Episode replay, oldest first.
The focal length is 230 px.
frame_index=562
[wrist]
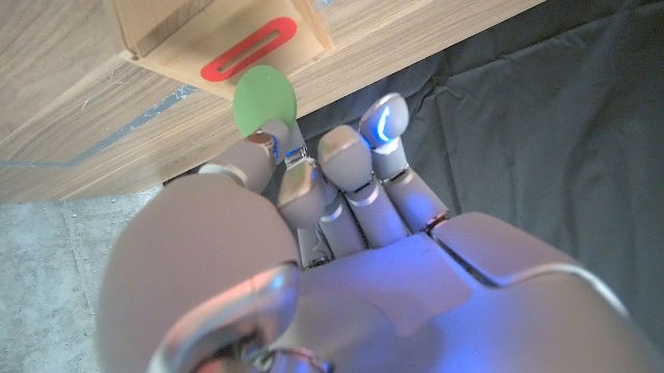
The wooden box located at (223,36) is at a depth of 123 millimetres.
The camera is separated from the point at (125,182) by 578 millimetres.
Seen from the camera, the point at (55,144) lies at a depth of 331 millimetres.
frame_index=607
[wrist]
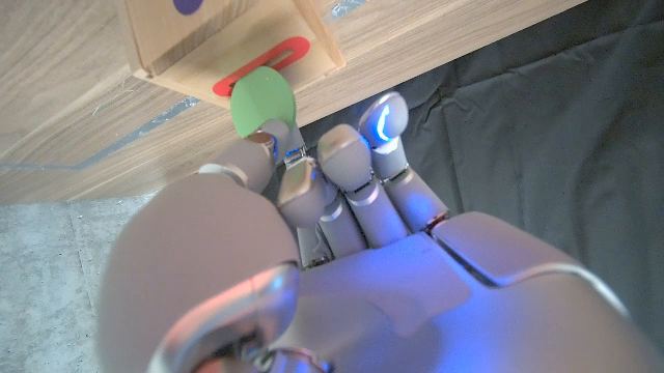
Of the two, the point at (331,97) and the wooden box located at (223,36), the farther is the point at (331,97).
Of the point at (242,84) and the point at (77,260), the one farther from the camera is the point at (77,260).
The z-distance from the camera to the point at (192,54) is 115 millimetres.
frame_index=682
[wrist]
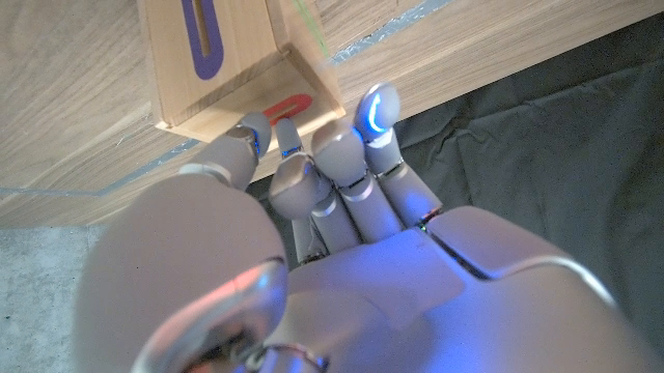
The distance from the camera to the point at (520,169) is 429 millimetres.
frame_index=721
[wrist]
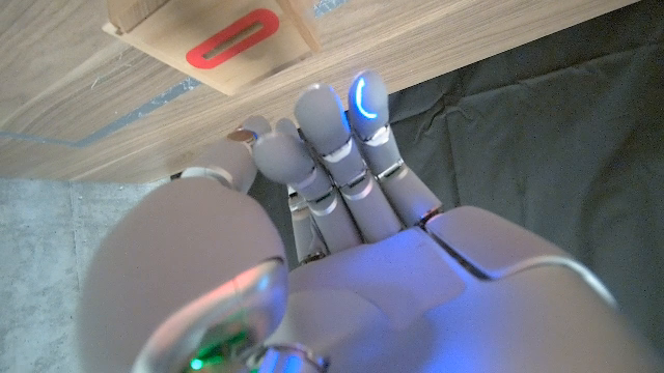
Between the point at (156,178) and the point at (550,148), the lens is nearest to the point at (550,148).
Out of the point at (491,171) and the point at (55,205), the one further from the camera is the point at (55,205).
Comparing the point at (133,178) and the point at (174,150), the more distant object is the point at (133,178).
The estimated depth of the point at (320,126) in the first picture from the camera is 532 millimetres.
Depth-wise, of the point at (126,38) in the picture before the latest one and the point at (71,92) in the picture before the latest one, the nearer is the point at (126,38) in the picture before the latest one.
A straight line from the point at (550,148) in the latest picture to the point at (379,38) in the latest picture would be 364 millimetres long.
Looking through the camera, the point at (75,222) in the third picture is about 523 millimetres away.
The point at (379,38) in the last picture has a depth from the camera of 314 millimetres.
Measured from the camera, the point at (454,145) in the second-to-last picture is 462 millimetres away.
